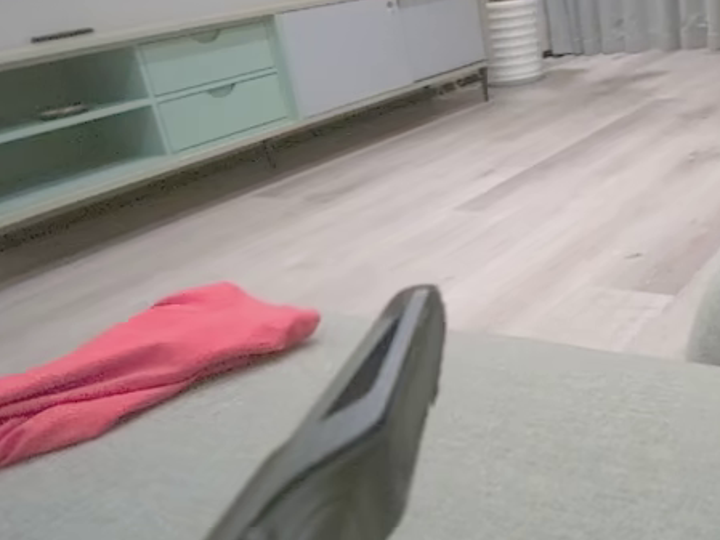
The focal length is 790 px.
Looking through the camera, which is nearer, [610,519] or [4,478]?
[610,519]

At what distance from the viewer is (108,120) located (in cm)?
237.6

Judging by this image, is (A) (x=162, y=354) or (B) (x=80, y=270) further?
(B) (x=80, y=270)

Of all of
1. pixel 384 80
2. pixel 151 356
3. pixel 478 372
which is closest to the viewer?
pixel 478 372

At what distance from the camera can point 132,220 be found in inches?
97.06

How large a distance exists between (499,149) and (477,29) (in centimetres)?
95.9

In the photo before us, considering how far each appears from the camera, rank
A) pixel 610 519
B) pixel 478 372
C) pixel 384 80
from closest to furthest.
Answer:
pixel 610 519, pixel 478 372, pixel 384 80

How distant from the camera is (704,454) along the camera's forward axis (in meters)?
0.30

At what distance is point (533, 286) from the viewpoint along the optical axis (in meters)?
1.43

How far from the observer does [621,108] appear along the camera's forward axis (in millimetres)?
2701

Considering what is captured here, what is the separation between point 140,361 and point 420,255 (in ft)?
4.12

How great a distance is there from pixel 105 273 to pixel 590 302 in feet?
3.97

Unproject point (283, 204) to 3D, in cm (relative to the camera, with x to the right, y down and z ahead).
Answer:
(-20.0, -18.3, 232.7)

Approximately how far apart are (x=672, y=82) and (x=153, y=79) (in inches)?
73.70

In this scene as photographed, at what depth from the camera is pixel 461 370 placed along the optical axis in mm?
430

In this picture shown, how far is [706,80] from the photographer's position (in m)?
2.88

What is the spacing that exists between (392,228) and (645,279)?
2.433 feet

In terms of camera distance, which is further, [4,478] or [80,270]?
[80,270]

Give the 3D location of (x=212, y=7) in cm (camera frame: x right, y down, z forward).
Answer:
(-46.4, -86.2, 278.6)

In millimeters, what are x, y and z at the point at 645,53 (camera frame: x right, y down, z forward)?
(1403, -1100, 3758)

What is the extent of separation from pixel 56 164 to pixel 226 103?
0.46 metres

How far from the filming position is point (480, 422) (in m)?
0.37

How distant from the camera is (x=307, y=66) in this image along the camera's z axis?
2594 millimetres
